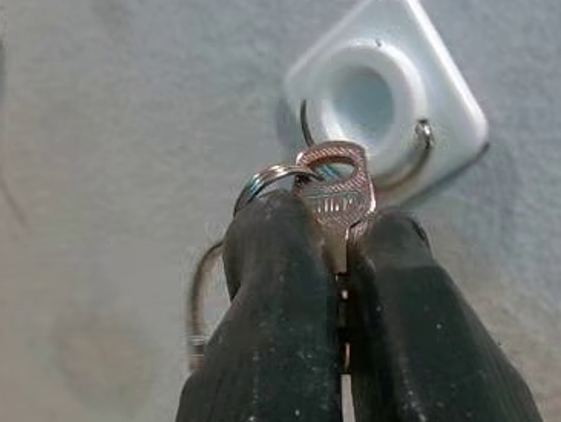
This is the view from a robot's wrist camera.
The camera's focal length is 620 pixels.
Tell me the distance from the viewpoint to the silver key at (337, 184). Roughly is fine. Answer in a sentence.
I'd say 125 mm.
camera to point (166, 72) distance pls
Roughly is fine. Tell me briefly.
About 200 mm.
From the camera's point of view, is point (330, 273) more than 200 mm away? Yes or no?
no
